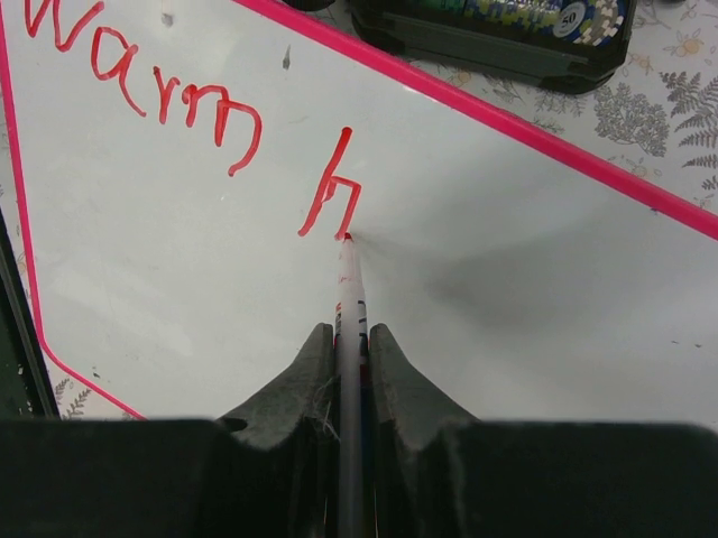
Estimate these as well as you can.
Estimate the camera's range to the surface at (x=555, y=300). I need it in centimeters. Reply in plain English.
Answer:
Relative to the camera, the surface at (x=555, y=300) sits at a depth of 18.3 centimeters.
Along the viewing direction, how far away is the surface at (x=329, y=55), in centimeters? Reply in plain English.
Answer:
From where the picture was taken, the surface at (x=329, y=55) is about 16.9 centimeters away.
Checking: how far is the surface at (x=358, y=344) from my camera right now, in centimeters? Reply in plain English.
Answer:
Measured from the camera, the surface at (x=358, y=344) is 12.0 centimeters away.
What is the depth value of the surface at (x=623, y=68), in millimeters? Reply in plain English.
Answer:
The surface at (x=623, y=68) lies at roughly 410 millimeters from the camera.
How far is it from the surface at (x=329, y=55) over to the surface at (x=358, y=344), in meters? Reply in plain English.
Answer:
The Euclidean distance from the surface at (x=329, y=55) to the surface at (x=358, y=344) measures 0.106 meters.
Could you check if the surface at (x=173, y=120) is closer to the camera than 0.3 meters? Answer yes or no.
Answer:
Yes
